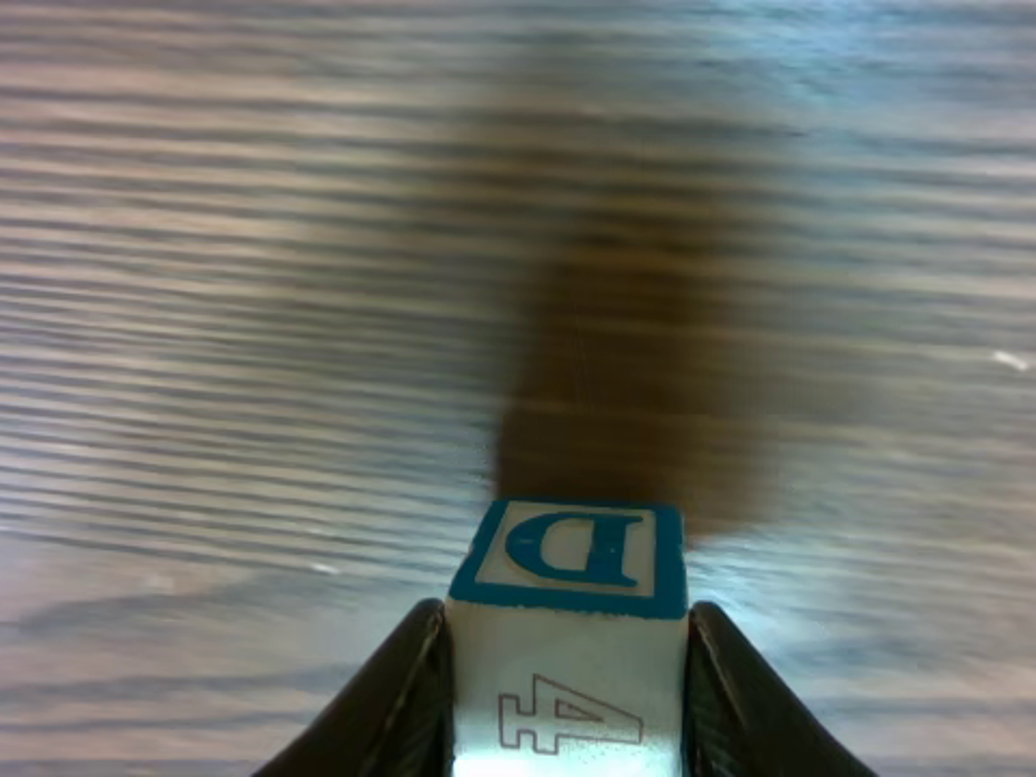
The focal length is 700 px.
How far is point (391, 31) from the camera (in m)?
0.095
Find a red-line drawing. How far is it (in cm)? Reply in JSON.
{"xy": [579, 715], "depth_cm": 8.3}
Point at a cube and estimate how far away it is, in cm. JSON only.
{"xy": [568, 585], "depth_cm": 8.7}
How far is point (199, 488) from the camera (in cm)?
12.0
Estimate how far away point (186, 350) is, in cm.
11.3
